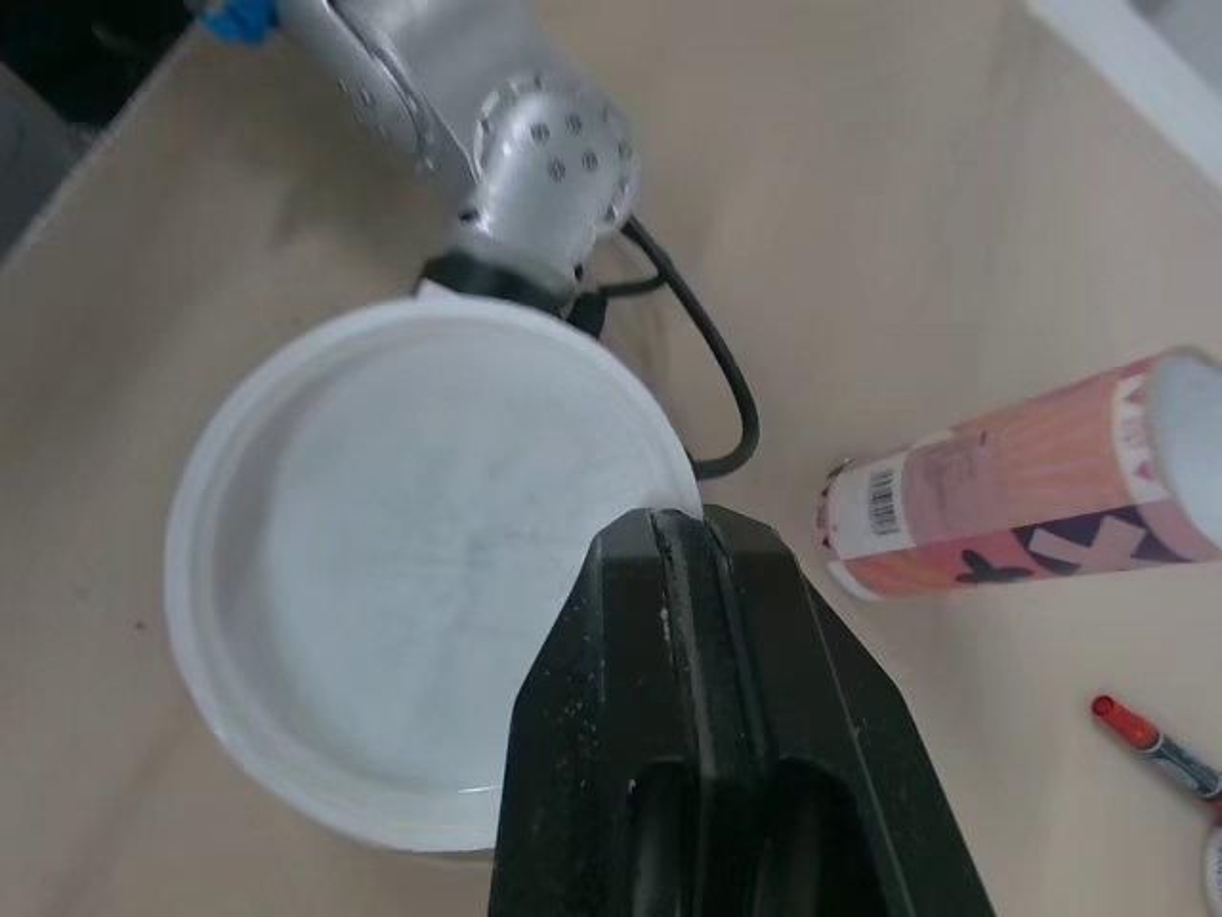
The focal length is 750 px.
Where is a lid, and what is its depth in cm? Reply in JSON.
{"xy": [419, 575], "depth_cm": 10.5}
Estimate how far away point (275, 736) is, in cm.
9.1
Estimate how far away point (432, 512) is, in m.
0.10
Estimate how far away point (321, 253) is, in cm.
26.2
